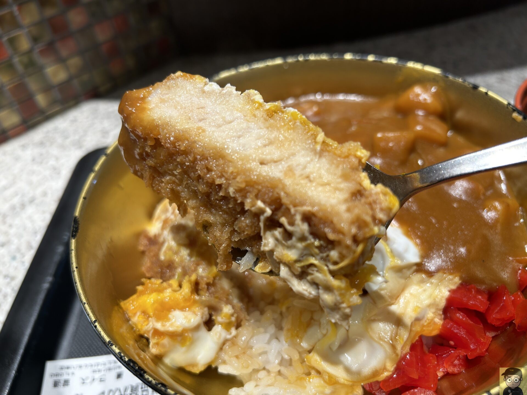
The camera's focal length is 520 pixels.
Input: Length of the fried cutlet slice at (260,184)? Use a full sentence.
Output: Tip to tip, the fried cutlet slice at (260,184) measures about 70 mm.
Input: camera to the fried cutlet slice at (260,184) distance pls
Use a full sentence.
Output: The fried cutlet slice at (260,184) lies at roughly 117 mm from the camera.
